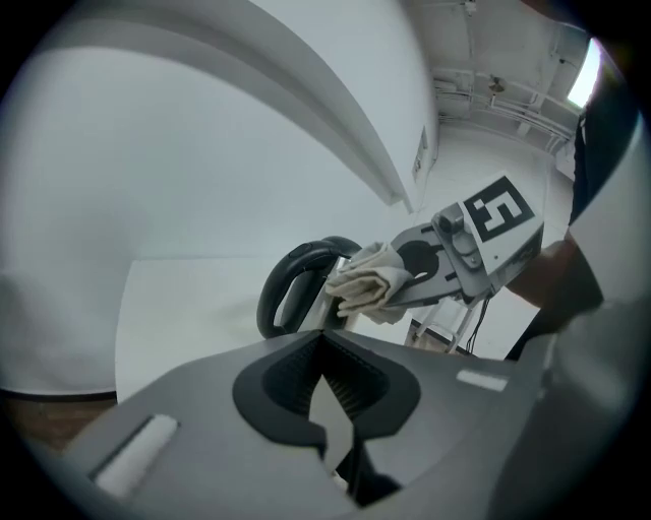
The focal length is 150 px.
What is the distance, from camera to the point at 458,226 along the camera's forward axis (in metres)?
0.13

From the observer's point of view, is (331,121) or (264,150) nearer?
(264,150)

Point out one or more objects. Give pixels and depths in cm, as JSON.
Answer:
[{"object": "crumpled cloth", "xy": [361, 286], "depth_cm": 15.3}]

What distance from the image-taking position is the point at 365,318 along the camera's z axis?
0.46 m

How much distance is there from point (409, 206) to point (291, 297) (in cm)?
187.4

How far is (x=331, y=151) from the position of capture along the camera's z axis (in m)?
0.63

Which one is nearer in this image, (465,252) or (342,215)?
(465,252)

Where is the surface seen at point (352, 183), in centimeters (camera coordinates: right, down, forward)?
(17.3, -45.7, 86.0)

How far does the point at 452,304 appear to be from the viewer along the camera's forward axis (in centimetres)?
164.6

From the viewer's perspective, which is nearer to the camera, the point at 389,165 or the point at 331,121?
the point at 331,121

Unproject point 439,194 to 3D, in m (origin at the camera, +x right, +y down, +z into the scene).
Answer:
(1.515, -0.845, 1.635)

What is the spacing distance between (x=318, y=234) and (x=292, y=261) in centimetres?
67.6

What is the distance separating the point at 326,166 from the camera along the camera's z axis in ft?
2.14

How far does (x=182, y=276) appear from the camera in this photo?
12.55 inches

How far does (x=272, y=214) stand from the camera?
573 millimetres

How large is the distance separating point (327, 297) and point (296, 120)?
0.62m

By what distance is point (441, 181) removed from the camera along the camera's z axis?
160.3 centimetres

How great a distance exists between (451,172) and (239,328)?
2.58 m
